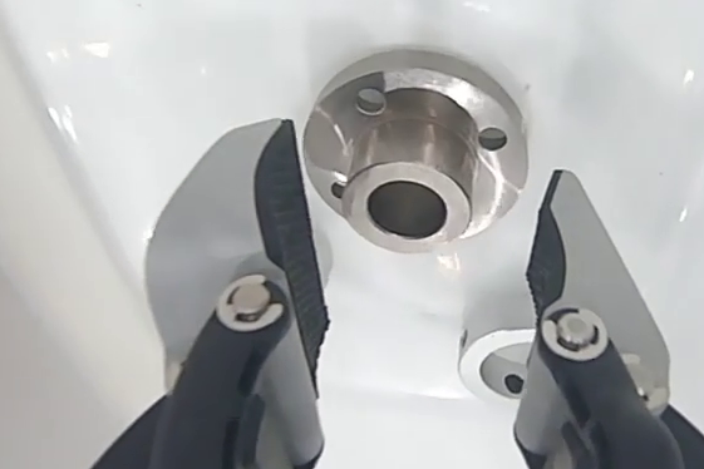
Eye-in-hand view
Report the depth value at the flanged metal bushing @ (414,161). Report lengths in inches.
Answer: Roughly 5.1 in from the viewpoint.
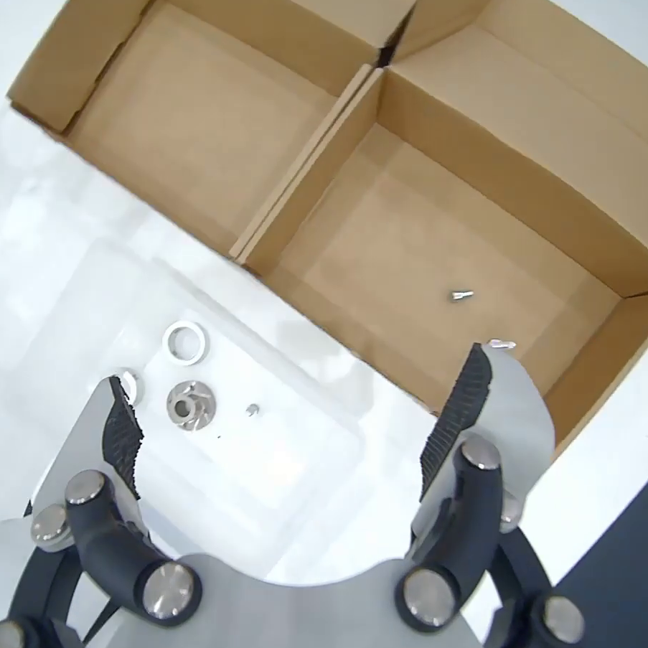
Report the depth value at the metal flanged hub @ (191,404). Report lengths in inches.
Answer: Roughly 14.5 in from the viewpoint.
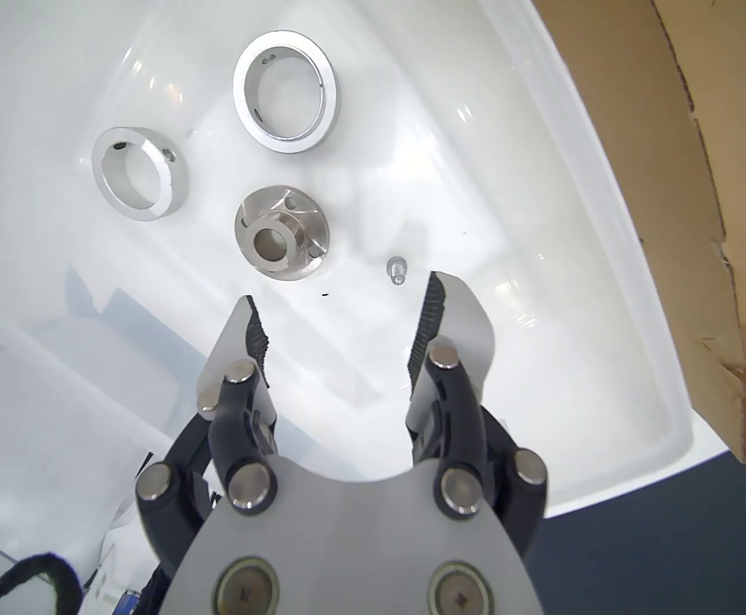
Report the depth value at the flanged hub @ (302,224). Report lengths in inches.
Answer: Roughly 6.1 in from the viewpoint.
